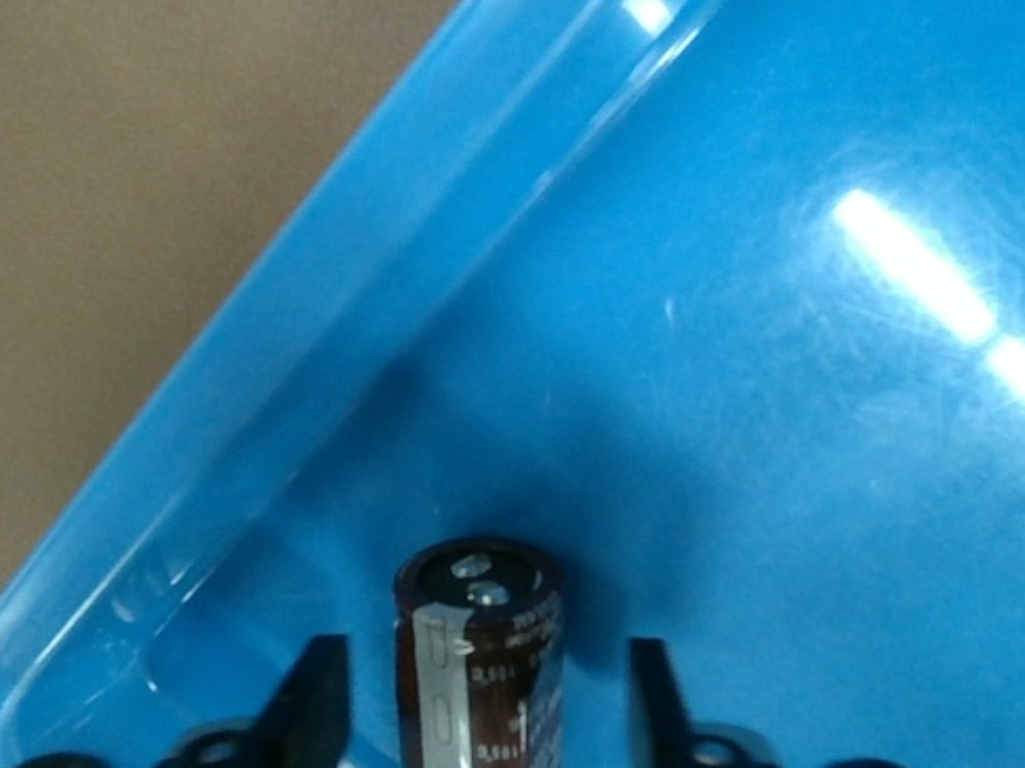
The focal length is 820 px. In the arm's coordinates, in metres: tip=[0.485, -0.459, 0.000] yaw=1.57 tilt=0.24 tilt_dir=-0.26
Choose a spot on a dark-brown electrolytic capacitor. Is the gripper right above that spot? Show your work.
Dark-brown electrolytic capacitor: pixel (480, 726)
Spot straight below the gripper: (485, 706)
Error right in the picture ~ 0.003 m
Error up in the picture ~ 0.017 m, ignoring height (the point only appears below the landing spot because of the viewpoint)
Picture right, in the arm's axes = (cos(yaw), sin(yaw)) = (cos(1.57), sin(1.57)) = (0.001, 1.000)
Picture up, in the arm's axes = (-sin(yaw), cos(yaw)) = (-1.000, 0.001)
Move = error right * picture right + error up * picture up = 0.003 * (0.001, 1.000) + 0.017 * (-1.000, 0.001) = (-0.017, 0.003) m
New position = tip + move = (0.485, -0.459) + (-0.017, 0.003) = (0.468, -0.456) m
Length of the move = sqrt((-0.017)**2 + 0.003**2) = 0.017 m
Lined up (within 0.02 m)? 0.017 < 0.02, so yes
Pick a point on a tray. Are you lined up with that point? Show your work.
Tray: pixel (868, 306)
Spot straight below the gripper: (485, 706)
Error right in the picture ~ 0.068 m
Error up in the picture ~ 0.081 m
Picture right, in the arm's axes = (cos(yaw), sin(yaw)) = (cos(1.57), sin(1.57)) = (0.001, 1.000)
Picture up, in the arm's axes = (-sin(yaw), cos(yaw)) = (-1.000, 0.001)
Move = error right * picture right + error up * picture up = 0.068 * (0.001, 1.000) + 0.081 * (-1.000, 0.001) = (-0.081, 0.068) m
New position = tip + move = (0.485, -0.459) + (-0.081, 0.068) = (0.404, -0.391) m
Length of the move = sqrt((-0.081)**2 + 0.068**2) = 0.106 m
Lined up (within 0.02 m)? 0.106 >= 0.02, so no
